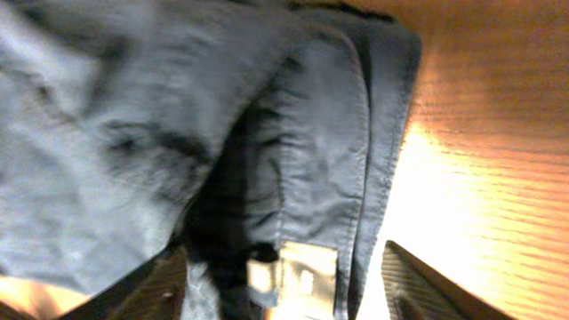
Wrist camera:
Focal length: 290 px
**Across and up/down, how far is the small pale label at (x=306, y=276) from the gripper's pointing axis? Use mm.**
right 14 mm / down 56 mm

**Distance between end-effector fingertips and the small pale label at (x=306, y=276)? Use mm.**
75 mm

